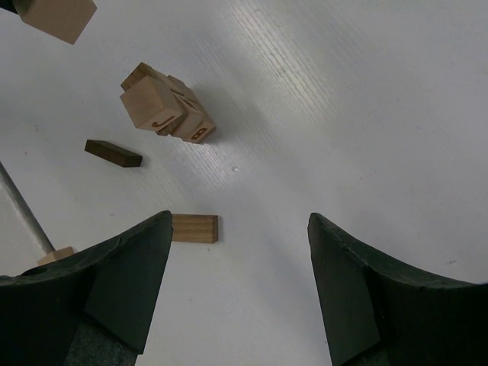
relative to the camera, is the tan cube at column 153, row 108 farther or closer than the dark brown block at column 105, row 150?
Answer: Closer
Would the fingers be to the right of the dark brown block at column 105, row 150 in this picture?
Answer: Yes
